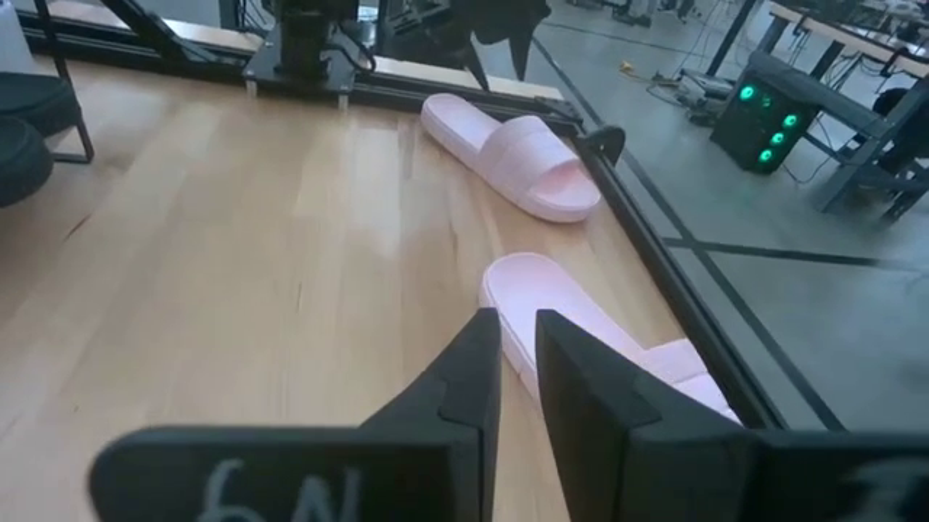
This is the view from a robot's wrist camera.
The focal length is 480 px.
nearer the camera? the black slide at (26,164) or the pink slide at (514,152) The black slide is closer.
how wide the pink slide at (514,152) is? About 8.9 centimeters across.
